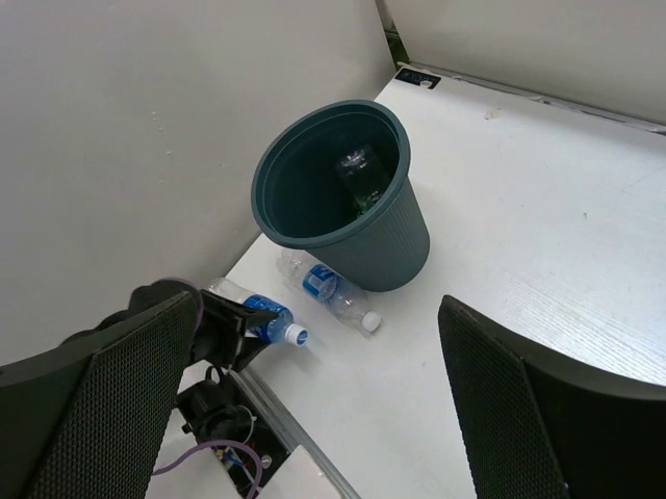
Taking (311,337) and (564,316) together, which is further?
(311,337)

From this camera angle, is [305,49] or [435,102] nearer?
[305,49]

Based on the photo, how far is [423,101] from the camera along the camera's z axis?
2.779ft

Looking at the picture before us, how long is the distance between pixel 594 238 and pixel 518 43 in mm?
352

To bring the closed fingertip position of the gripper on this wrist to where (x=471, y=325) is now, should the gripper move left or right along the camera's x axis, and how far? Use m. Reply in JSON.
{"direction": "right", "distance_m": 0.045}

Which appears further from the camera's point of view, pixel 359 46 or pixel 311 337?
pixel 359 46

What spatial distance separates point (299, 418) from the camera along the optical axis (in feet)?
2.18

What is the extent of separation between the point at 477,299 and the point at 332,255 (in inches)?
9.50

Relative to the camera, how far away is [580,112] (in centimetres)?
67.9

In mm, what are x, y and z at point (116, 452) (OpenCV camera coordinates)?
(-52, 48, 97)

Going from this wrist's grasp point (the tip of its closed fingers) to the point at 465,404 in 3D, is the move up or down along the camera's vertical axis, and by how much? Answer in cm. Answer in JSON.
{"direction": "down", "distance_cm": 2.7}

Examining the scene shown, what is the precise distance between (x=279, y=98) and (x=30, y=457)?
2.641 feet

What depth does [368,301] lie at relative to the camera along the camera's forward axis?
0.70 metres

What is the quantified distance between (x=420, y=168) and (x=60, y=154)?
0.60 meters

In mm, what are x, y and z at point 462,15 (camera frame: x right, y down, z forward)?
(227, -423, 708)

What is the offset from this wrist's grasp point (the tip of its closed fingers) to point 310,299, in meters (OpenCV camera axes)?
(-0.036, 0.065, 0.606)

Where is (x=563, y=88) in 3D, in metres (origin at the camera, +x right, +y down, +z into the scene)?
(0.394, -0.286, 0.690)

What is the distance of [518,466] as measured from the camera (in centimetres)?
8.5

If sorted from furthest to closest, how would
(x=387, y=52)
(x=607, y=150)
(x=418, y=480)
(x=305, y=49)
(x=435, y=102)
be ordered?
(x=387, y=52), (x=435, y=102), (x=305, y=49), (x=607, y=150), (x=418, y=480)

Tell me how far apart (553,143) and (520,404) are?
2.335 ft

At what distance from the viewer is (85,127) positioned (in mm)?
598

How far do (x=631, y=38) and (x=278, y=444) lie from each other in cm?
77.9

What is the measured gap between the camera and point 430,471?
0.55 m

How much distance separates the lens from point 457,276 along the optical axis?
0.65 metres

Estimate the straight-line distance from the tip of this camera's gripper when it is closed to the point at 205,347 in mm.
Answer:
427

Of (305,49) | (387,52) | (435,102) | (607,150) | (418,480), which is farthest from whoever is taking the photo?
(387,52)

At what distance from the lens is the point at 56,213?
0.63 meters
